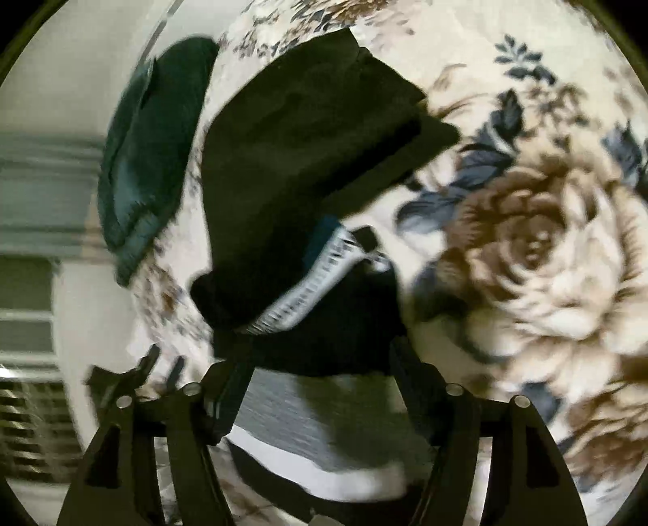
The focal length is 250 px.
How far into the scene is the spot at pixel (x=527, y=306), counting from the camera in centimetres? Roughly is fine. About 12 centimeters.
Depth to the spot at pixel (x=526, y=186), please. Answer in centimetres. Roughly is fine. Somewhere near 12 centimeters.
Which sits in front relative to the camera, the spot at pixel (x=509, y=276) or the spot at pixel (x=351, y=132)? It's the spot at pixel (x=509, y=276).
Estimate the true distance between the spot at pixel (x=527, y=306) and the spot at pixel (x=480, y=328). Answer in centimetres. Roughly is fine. Approximately 4 centimeters.
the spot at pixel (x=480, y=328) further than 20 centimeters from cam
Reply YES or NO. NO
